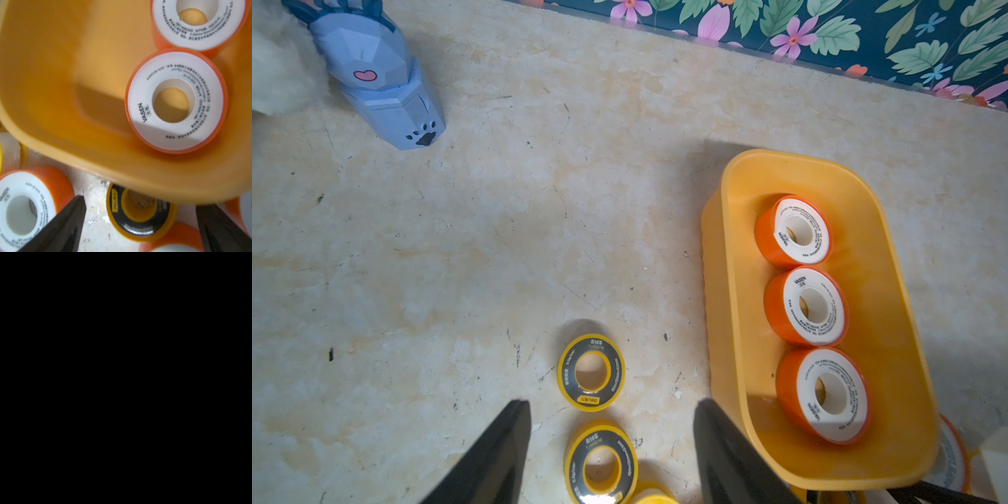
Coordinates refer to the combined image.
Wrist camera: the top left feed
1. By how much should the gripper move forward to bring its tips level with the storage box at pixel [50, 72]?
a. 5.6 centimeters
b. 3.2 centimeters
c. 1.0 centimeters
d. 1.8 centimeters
a
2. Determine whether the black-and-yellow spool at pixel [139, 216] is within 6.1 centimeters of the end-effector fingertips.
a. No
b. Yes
b
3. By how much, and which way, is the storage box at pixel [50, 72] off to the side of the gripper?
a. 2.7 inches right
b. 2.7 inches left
b
